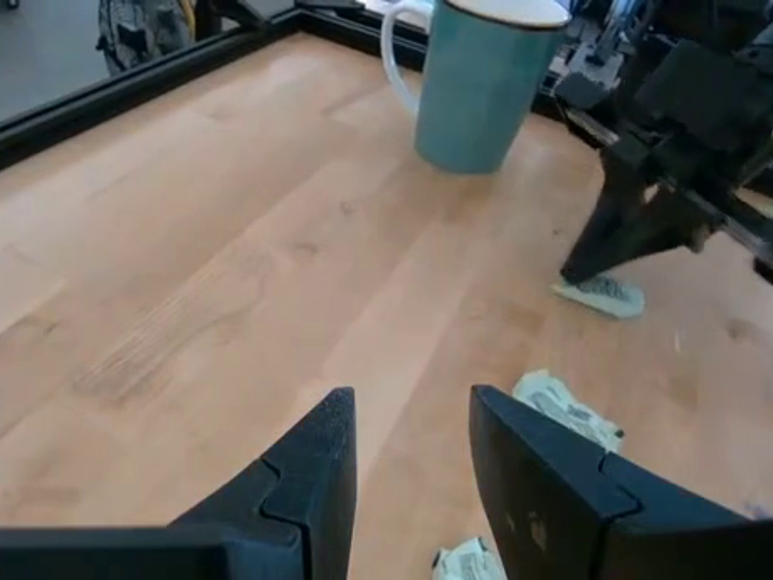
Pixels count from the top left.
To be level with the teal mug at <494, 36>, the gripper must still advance 301 mm.
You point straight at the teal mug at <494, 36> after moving 78 mm right and 102 mm up.
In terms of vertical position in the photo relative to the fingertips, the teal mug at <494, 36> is further up.
